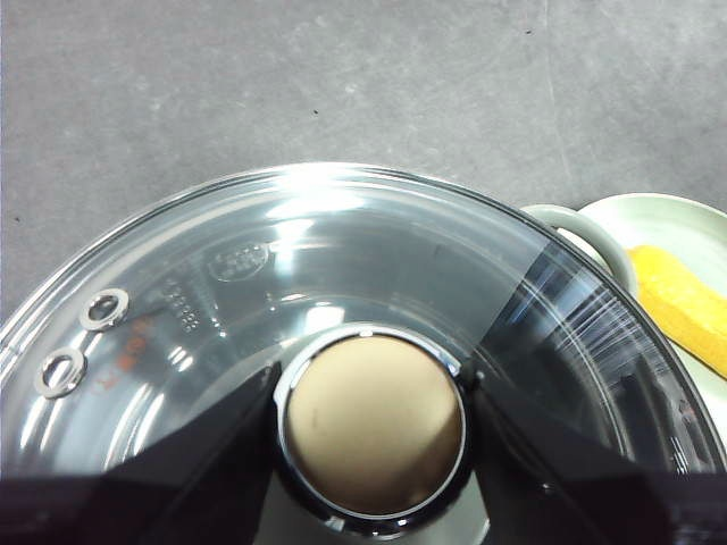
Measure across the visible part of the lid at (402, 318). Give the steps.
Real size ≈ 22.9 cm
Endpoints: (8, 322), (644, 316)
Size in the image = √((644 - 8)² + (322 - 316)²) = 636 px
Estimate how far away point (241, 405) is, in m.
0.104
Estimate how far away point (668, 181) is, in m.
0.423
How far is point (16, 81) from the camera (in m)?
0.414
